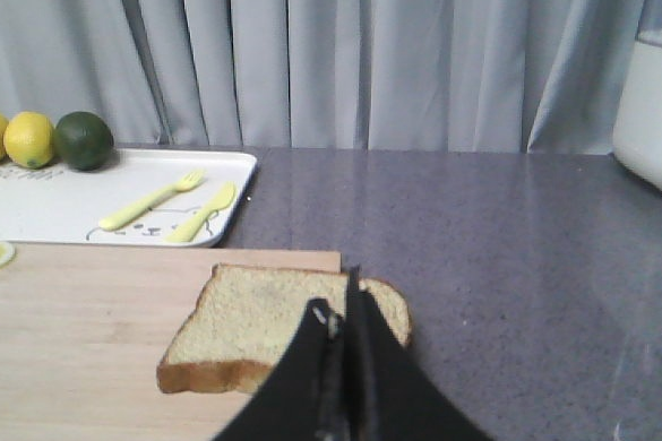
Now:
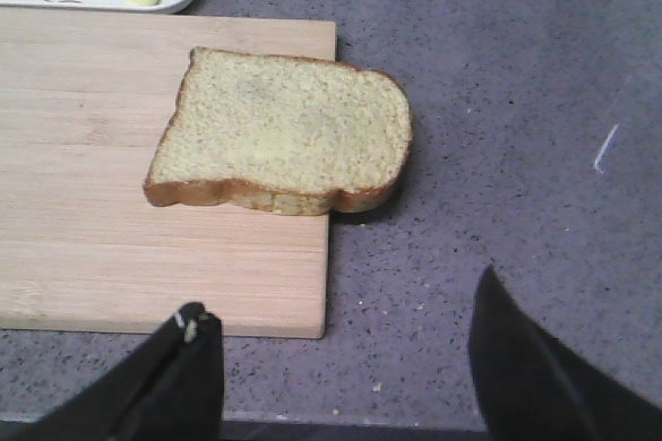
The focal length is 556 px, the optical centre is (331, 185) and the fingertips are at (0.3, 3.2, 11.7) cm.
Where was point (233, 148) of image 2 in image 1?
[245, 336]
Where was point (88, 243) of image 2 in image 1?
[93, 425]
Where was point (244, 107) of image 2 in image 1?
[258, 305]
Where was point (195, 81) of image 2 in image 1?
[215, 287]
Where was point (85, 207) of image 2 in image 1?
[96, 394]
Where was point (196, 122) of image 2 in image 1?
[212, 317]
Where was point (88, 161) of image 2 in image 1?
[106, 355]
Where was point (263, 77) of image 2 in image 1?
[275, 284]
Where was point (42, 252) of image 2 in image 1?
[46, 433]
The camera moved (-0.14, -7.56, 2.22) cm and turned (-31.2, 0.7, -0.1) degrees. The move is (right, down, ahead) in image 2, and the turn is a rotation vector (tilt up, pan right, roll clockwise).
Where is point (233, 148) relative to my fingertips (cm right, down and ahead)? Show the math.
In image 1: (245, 336)
Lens distortion: small
Without the rotation = (245, 336) rotated by (31.2, -0.7, 0.1) degrees = (238, 25)
Shift in y = 25 - 148 = -123 px
Pixels from centre = 25 - 185 = -160 px
Depth = (focal length × move down - pixels from centre × move ahead) / shift = (556 × (-7.56) - (-160) × 2.22) / (-123) = (-4203.36 - (-355.2)) / (-123) = -3848.16 / (-123) = 31.3 cm
Right of the camera = (x - centre x) × depth / focal length = (233 - 331) × 31.3 / 556 = -5.5 cm
Down from the camera = (y - centre y) × depth / focal length = (148 - 185) × 31.3 / 556 = -2.1 cm
From the fingertips = (right, down, depth) - fingertips = (-5.5, -2.1, 31.3) - (0.3, 3.2, 11.7) = (-5.8, -5.3, 19.6) cm
Between the fingers? no
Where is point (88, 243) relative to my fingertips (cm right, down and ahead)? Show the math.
In image 1: (93, 425)
Lens distortion: small
Without the rotation = (93, 425) rotated by (31.2, -0.7, 0.1) degrees = (102, 108)
Shift in y = 108 - 243 = -135 px
Pixels from centre = 108 - 185 = -77 px
Depth = (focal length × move down - pixels from centre × move ahead) / shift = (556 × (-7.56) - (-77) × 2.22) / (-135) = (-4203.36 - (-170.94)) / (-135) = -4032.42 / (-135) = 29.9 cm
Right of the camera ≈ -12.9 cm
Down from the camera ≈ 3.1 cm
From the fingertips = (right, down, depth) - fingertips = (-12.9, 3.1, 29.9) - (0.3, 3.2, 11.7) = (-13.2, -0.1, 18.2) cm
Between the fingers? no
